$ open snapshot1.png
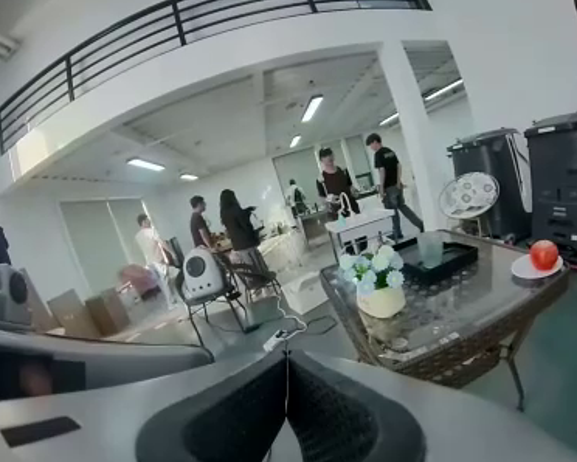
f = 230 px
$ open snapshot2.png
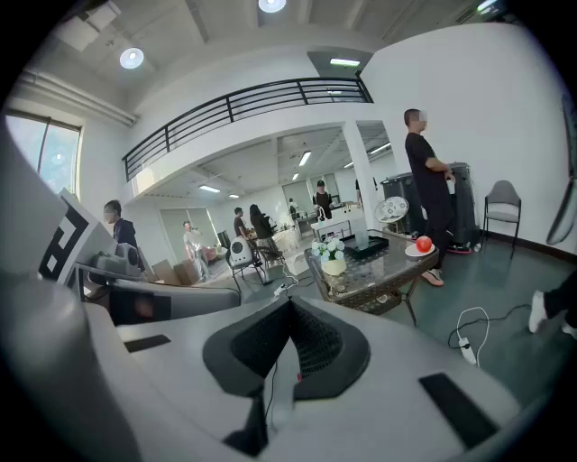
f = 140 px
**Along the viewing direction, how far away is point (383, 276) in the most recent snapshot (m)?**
~0.5 m

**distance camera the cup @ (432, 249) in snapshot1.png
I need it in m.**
~0.6 m

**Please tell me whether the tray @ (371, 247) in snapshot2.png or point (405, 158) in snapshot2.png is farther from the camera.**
point (405, 158) in snapshot2.png

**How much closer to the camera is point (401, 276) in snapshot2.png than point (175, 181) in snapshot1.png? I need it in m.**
4.9 m

